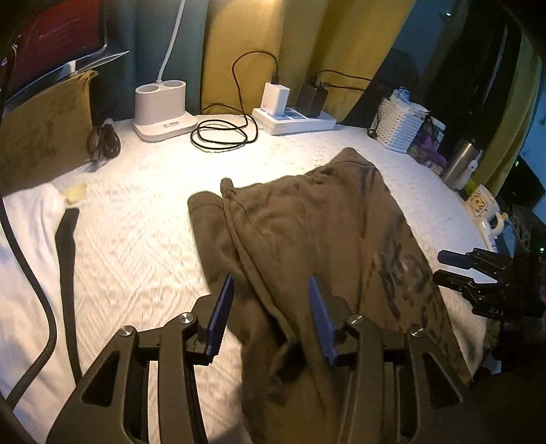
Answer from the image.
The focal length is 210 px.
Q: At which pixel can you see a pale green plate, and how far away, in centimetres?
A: The camera can't see the pale green plate from here.
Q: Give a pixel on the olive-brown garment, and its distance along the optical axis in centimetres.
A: (307, 246), 17.2 cm
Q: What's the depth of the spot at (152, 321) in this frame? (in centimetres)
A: About 12.9 cm.
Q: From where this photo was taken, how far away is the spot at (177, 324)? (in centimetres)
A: About 7.3 cm.
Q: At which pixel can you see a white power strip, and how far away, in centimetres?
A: (293, 120), 35.3 cm
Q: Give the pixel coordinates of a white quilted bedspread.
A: (137, 239)
